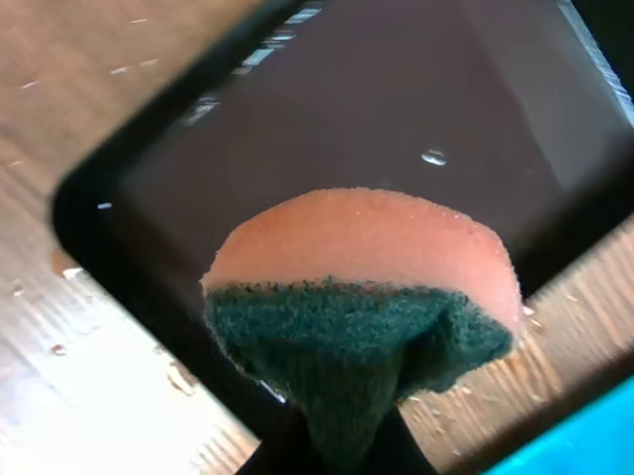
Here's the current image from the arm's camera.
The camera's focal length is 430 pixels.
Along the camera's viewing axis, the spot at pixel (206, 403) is 257 millimeters out.
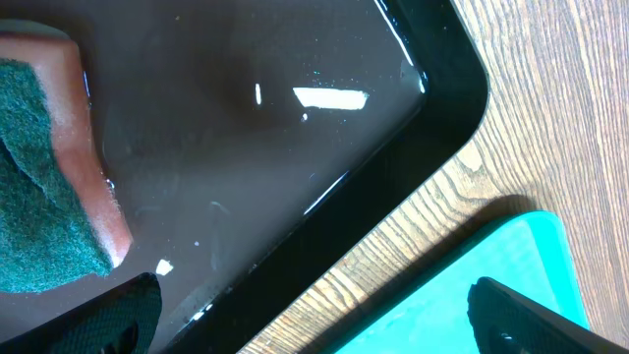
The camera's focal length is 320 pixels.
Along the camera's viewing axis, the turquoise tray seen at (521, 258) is 277 millimeters out.
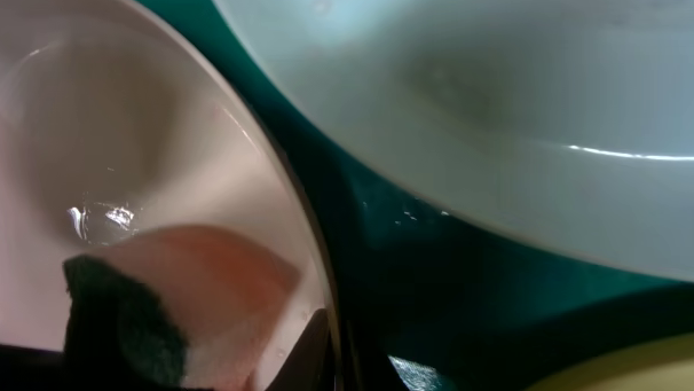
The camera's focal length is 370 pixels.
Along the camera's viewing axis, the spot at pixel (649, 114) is 72 millimeters out.
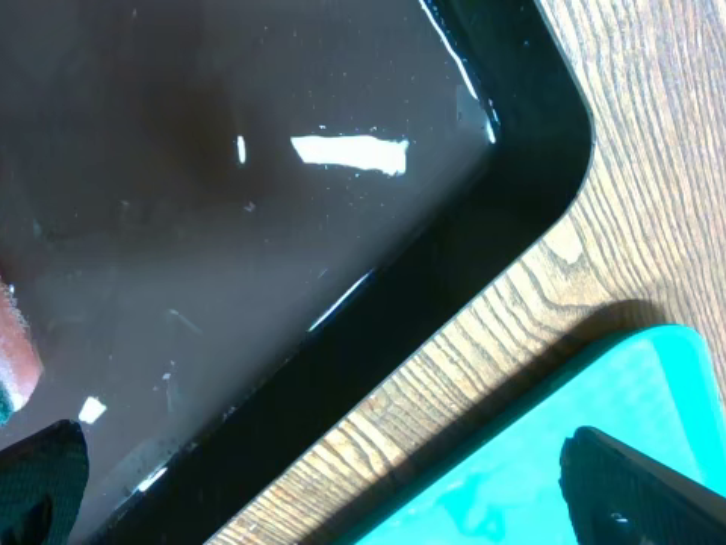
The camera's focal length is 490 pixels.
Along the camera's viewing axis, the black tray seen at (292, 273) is 172 millimeters out.
